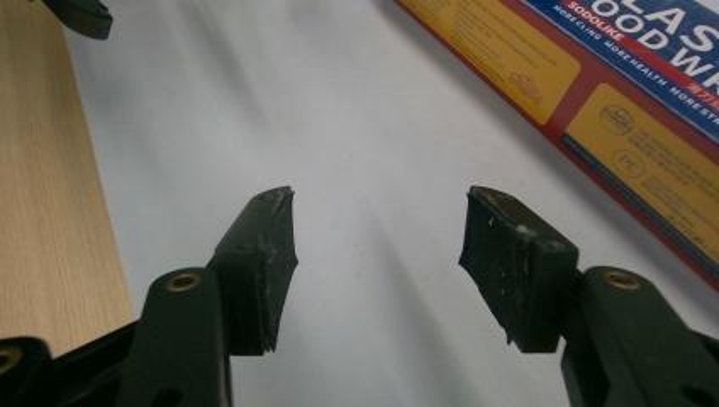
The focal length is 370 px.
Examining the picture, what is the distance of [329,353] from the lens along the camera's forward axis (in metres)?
0.147

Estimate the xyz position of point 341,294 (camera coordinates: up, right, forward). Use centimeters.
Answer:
(-3.9, -0.7, 15.7)

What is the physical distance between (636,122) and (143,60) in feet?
0.865

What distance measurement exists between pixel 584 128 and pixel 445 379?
0.120 meters

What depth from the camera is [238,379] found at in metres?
0.145

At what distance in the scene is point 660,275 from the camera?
152 millimetres

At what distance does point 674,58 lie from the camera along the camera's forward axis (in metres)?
0.132

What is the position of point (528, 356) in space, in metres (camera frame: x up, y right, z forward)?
(-0.060, 0.065, 0.142)

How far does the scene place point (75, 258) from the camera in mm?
191

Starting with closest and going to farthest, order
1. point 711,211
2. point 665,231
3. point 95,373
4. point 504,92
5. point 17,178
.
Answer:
point 95,373, point 711,211, point 665,231, point 504,92, point 17,178

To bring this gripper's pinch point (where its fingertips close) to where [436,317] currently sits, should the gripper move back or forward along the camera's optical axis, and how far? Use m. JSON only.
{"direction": "forward", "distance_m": 0.038}

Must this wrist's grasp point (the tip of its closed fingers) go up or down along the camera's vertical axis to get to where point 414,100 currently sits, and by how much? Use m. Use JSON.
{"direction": "up", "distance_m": 0.062}

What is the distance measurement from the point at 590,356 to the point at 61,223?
246 millimetres

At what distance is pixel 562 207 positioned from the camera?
0.167m

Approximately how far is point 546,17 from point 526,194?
0.074 metres

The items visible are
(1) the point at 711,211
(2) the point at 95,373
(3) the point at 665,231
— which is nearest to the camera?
(2) the point at 95,373

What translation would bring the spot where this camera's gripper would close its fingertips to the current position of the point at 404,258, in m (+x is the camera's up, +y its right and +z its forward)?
(-0.018, 0.011, 0.049)

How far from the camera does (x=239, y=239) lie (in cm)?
7.4

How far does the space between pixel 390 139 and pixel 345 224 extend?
51 mm

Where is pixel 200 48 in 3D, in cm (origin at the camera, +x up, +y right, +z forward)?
(9.7, -9.9, 23.0)

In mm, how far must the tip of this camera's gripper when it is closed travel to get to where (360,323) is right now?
58

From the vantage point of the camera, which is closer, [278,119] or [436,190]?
[436,190]

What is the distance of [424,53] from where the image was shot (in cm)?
21.3

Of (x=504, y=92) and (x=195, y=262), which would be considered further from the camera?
(x=504, y=92)

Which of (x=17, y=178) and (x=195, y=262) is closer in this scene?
(x=195, y=262)

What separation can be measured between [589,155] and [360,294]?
0.391ft

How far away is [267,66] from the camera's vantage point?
0.716ft
